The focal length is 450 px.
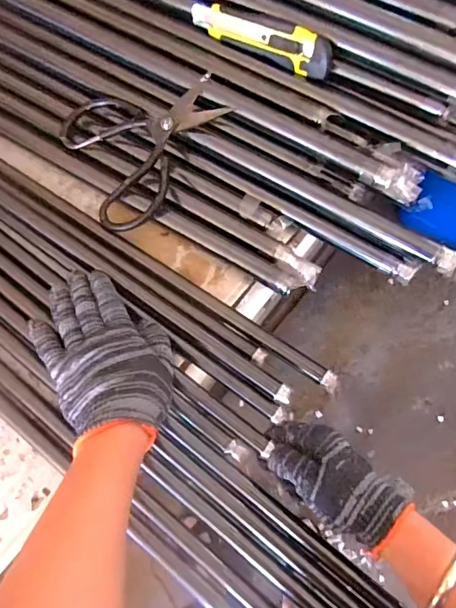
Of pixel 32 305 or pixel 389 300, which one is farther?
pixel 389 300

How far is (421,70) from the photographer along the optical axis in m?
0.435

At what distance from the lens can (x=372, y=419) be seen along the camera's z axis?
1.199 metres

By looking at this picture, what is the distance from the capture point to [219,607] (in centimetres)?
36.6

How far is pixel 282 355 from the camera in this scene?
427 mm

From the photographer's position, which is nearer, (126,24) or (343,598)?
(343,598)

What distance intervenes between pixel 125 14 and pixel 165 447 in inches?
18.61

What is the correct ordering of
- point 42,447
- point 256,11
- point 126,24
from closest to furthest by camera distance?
point 42,447 < point 256,11 < point 126,24

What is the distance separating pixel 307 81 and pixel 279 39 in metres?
0.049

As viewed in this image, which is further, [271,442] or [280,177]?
[280,177]

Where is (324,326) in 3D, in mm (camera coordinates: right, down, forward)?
(265, 61, 1227)

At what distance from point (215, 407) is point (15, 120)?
0.406 metres

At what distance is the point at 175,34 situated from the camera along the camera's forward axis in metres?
0.492

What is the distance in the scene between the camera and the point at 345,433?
1.197 m

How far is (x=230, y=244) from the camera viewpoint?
0.467 metres

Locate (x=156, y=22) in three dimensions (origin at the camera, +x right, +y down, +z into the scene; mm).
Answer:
(-80, -315, 499)

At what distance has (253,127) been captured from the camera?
466 mm

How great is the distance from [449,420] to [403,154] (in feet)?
3.170

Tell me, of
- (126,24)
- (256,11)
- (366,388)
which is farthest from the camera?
(366,388)

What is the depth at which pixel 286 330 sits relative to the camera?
121.8cm

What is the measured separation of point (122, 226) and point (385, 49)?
1.046 feet

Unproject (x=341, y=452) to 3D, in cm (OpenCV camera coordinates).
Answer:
(9.6, 12.5, 37.4)

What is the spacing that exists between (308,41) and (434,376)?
101.8cm
